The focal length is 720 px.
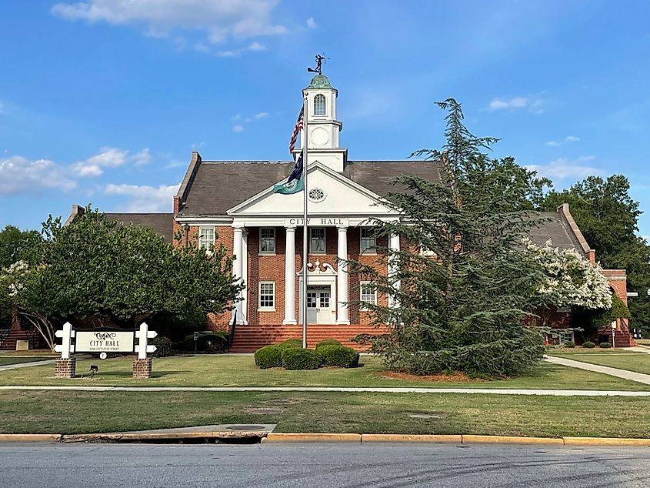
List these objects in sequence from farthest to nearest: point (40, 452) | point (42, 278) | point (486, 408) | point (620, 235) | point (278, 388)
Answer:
point (620, 235) > point (42, 278) > point (278, 388) > point (486, 408) > point (40, 452)

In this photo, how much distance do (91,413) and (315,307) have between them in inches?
1173

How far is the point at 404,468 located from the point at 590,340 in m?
38.5

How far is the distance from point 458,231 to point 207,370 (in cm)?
960

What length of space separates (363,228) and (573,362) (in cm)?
1654

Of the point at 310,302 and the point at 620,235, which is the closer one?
the point at 310,302

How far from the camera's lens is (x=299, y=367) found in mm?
24109

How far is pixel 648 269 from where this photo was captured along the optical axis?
212ft

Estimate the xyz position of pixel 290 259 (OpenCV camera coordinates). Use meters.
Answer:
(-2.01, 0.87, 41.56)

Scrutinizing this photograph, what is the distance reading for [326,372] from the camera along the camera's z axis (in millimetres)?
23172

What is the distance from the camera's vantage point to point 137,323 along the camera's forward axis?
132 feet

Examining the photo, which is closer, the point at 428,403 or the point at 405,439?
the point at 405,439

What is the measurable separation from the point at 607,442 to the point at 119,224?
130ft

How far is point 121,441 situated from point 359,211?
30646 mm

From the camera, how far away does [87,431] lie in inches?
463

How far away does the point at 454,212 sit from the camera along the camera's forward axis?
22.6 m

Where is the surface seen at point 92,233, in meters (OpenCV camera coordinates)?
(-10.62, -0.47, 32.75)

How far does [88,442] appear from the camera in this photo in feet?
37.0

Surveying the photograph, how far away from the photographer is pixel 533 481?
802cm

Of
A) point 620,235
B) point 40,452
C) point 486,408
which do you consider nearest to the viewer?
point 40,452

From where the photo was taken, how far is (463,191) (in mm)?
23109

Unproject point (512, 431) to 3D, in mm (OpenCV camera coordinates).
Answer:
(3100, 3094, 11836)
